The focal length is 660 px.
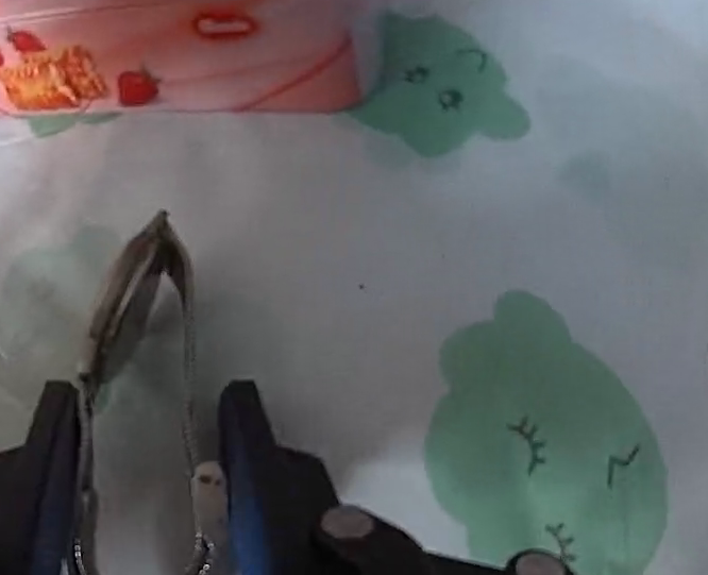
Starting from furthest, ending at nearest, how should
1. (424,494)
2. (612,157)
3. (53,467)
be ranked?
(612,157)
(424,494)
(53,467)

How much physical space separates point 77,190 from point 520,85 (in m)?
0.12

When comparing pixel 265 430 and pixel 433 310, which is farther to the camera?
pixel 433 310

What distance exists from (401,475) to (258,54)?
10.5 centimetres

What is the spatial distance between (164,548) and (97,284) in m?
0.07

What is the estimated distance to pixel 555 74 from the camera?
0.541 ft

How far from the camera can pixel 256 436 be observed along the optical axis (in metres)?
0.10

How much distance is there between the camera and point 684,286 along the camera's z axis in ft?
0.43

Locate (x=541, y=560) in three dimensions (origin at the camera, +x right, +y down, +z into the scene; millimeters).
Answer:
(28, 37, 83)

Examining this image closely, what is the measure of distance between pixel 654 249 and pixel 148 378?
116 millimetres

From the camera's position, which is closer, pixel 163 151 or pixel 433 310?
pixel 433 310

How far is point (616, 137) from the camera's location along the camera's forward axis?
0.500 feet

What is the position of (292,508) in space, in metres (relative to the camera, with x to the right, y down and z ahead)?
(-0.007, 0.031, 0.088)

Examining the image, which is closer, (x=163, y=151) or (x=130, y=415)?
(x=130, y=415)

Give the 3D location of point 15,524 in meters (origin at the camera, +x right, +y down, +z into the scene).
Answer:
(-0.041, 0.032, 0.072)

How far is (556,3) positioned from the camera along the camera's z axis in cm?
18.0

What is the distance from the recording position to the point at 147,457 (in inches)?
4.94

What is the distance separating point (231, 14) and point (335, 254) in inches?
2.45

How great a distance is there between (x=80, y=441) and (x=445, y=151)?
0.11 m

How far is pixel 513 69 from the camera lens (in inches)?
6.61

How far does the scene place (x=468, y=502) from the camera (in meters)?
0.12

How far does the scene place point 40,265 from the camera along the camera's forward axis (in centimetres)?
15.3

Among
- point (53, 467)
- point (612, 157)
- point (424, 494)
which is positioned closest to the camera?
point (53, 467)
